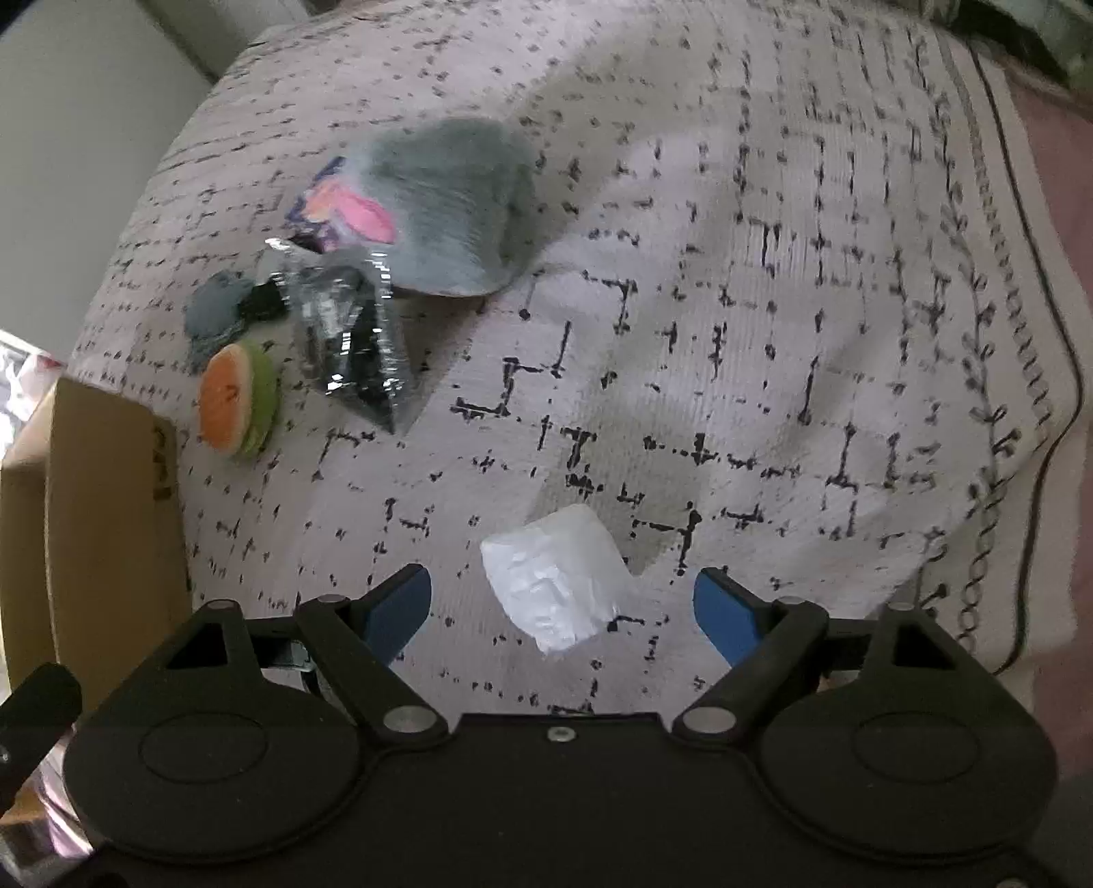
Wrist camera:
To grab the burger plush, should the gripper move toward the right or left side of the image? left
If the arm reached for the image centre instead of the burger plush, which way would it be off from the burger plush, left or right? right
